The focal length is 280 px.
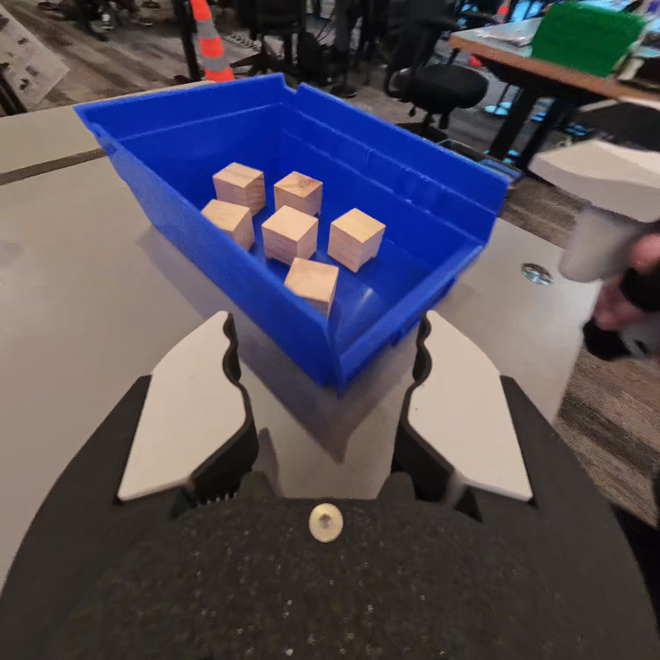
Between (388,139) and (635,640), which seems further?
(388,139)

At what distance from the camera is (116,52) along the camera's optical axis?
2.612 metres

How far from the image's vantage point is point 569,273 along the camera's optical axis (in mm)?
152

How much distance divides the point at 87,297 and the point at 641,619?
13.08 inches

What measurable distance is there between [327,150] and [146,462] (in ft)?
1.152

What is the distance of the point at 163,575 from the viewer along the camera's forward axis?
0.141 ft

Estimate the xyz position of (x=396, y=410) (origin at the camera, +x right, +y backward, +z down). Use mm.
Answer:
(50, -211, 62)

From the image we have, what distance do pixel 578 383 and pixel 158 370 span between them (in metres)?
1.445

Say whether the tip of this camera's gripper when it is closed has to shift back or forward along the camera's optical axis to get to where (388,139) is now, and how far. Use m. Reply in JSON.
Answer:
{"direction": "forward", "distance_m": 0.123}

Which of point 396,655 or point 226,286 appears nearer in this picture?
point 396,655

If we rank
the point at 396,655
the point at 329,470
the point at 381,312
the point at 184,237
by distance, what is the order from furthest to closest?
the point at 381,312 > the point at 184,237 > the point at 329,470 > the point at 396,655

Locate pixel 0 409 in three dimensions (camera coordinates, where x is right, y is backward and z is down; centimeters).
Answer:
(-21.8, -18.3, 5.2)

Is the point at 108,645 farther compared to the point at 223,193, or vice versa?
the point at 223,193

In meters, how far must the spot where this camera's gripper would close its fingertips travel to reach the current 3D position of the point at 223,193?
0.240

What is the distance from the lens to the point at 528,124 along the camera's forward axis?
2.664 meters

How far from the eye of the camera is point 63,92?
201.7cm

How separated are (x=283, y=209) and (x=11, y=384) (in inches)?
9.76

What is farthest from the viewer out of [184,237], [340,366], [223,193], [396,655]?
[223,193]

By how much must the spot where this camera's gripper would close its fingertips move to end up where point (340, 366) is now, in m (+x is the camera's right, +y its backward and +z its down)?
(0.007, -0.010, 0.030)

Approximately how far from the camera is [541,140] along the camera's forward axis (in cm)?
181.1

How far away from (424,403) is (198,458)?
0.193 feet

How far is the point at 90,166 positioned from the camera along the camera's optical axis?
35.0 centimetres

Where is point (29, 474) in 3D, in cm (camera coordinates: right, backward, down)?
(-18.0, -16.5, 8.6)

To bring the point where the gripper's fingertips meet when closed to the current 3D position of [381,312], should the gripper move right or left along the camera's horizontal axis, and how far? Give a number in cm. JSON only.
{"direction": "right", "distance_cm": 5.0}

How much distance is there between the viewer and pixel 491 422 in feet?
0.235

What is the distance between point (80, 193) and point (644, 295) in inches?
19.63

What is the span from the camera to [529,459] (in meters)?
0.063
